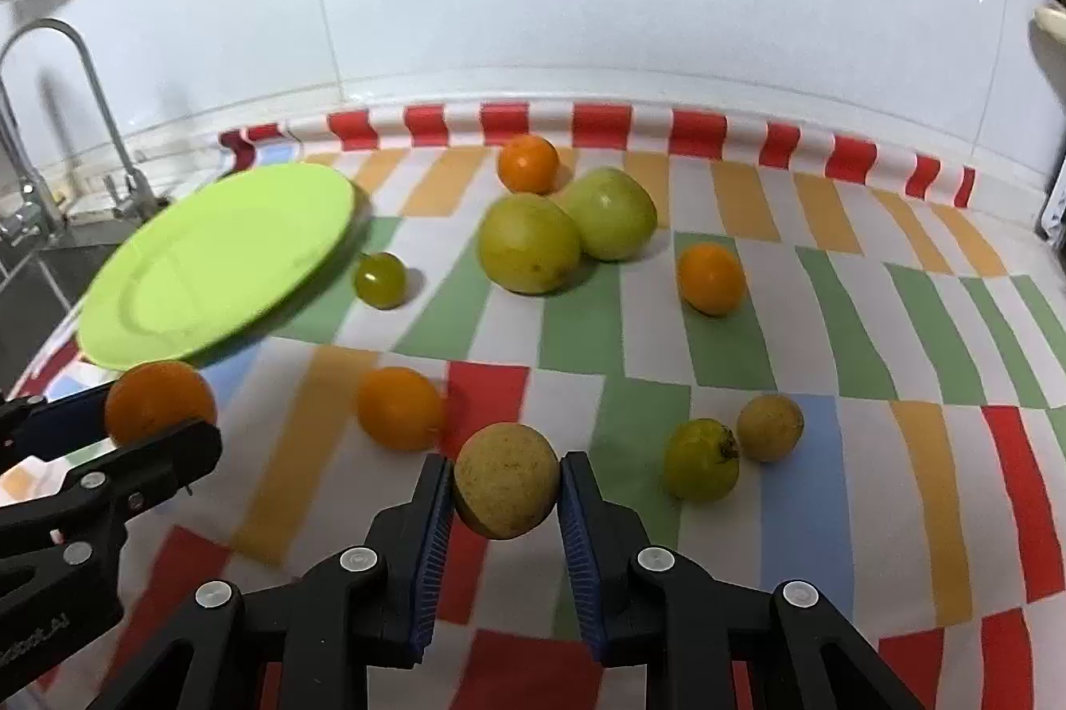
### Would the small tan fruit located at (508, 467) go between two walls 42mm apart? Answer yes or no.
Yes.

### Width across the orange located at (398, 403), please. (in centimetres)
~3.4cm.

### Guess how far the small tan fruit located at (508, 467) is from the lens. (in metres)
~0.105m.

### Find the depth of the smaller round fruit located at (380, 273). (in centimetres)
~23.6cm.

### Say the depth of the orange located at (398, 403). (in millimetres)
~174mm.

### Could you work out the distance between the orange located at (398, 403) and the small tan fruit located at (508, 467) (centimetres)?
~8.0cm.

